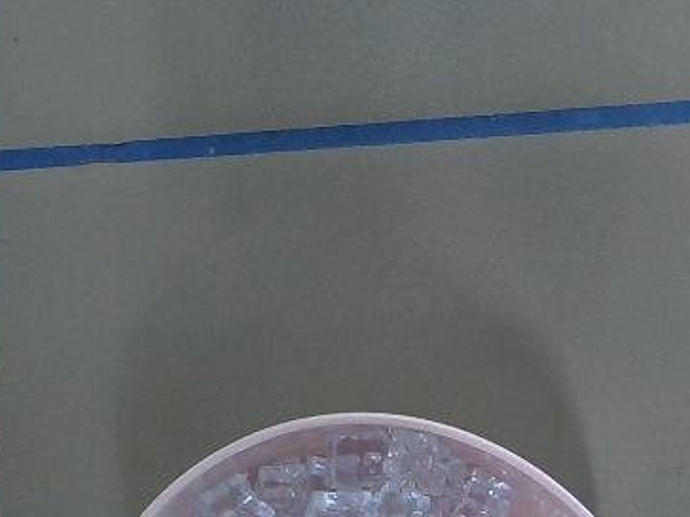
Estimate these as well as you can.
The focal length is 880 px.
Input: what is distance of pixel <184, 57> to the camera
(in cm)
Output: ~40.6 centimetres
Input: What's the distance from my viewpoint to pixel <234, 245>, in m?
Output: ~0.402 metres
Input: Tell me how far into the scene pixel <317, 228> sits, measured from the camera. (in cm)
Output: ~39.8 centimetres
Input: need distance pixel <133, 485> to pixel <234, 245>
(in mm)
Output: ~119 millimetres
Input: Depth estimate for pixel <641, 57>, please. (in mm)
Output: ~384 millimetres
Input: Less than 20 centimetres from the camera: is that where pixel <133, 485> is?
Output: no
